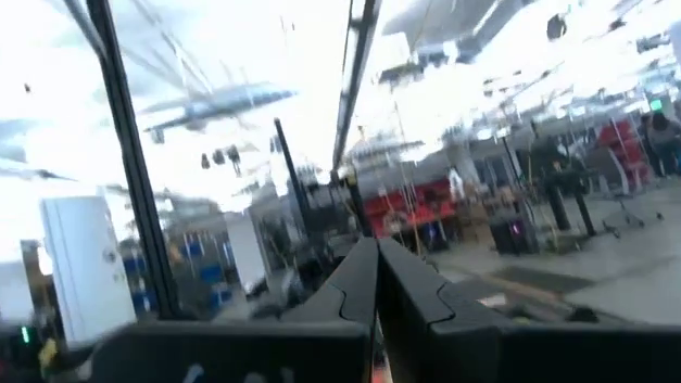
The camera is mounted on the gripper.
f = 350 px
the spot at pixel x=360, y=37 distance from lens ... 3.6 metres
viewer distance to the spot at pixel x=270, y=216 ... 4.2 metres
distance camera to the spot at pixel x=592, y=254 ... 3.9 metres
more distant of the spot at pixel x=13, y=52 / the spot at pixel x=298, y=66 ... the spot at pixel x=298, y=66
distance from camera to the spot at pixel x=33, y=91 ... 3.1 metres
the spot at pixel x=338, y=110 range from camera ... 4.5 metres
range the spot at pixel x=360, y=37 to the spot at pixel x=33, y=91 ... 3.0 metres
